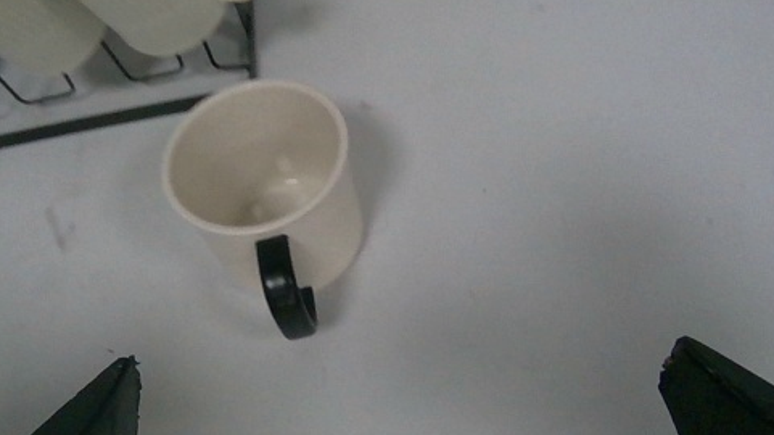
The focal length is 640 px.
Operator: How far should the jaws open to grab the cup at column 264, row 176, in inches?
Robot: about 4.6 inches
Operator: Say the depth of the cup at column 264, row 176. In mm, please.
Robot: about 405 millimetres
